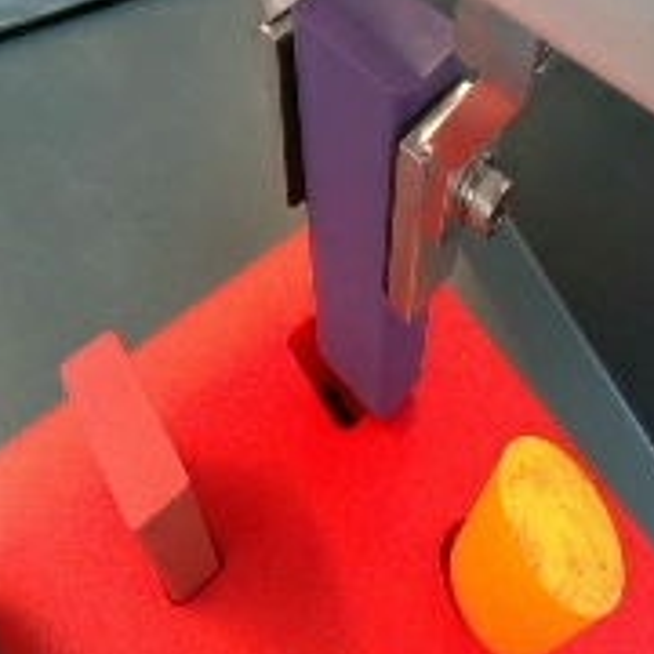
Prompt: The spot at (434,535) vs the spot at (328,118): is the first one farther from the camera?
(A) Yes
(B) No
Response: A

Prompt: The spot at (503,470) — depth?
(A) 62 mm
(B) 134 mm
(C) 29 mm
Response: B

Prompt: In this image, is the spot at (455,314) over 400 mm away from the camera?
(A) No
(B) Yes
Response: A

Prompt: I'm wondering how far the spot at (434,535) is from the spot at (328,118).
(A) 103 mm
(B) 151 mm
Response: A

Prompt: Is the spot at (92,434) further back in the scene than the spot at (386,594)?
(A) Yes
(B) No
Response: B

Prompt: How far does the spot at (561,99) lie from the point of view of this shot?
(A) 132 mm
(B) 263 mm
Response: B

